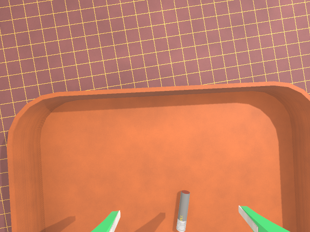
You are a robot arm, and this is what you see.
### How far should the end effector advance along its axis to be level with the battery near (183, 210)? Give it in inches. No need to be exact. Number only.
3

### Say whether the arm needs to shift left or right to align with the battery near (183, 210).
right

